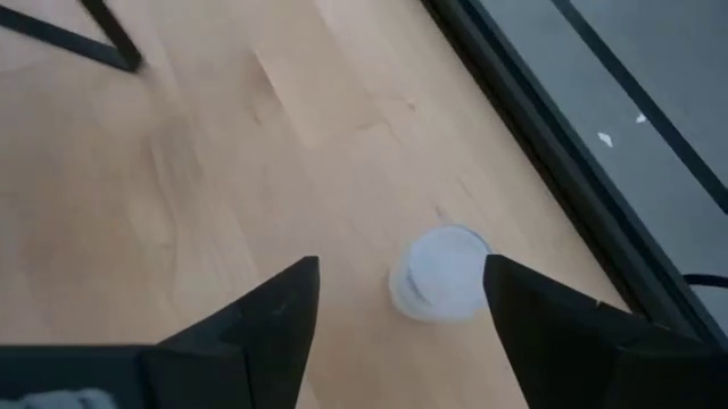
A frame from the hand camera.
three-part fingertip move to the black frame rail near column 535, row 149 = Right by 3 in / up by 1 in / forward by 4 in.
